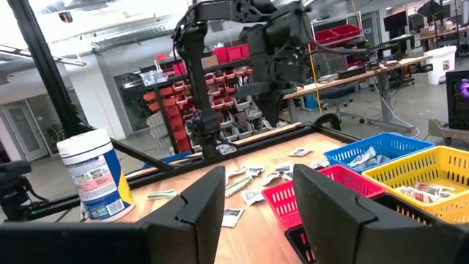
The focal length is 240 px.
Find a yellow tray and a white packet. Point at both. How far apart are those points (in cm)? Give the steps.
Yellow tray: pixel (437, 166), depth ≈ 38.9 cm
White packet: pixel (251, 196), depth ≈ 50.3 cm
Difference in the image plane ≈ 31.0 cm
Depth difference = 50.3 − 38.9 = 11.4 cm
Total distance = √(difference in the image plane² + depth difference²) = √(31.0² + 11.4²) = 33.0 cm
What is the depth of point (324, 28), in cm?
489.2
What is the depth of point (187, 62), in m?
0.67
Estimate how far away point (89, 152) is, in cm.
52.1
